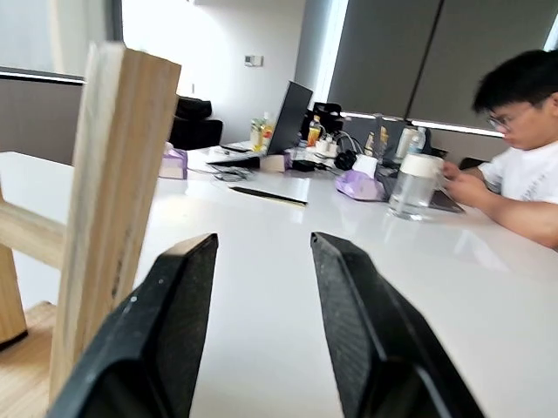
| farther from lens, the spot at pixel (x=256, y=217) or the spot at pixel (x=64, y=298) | the spot at pixel (x=256, y=217) |
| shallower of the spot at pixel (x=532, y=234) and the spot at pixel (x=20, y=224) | the spot at pixel (x=20, y=224) |
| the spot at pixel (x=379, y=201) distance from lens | 76 cm |
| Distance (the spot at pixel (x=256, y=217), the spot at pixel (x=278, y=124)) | 43 cm |
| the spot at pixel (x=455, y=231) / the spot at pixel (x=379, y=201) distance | 20 cm |
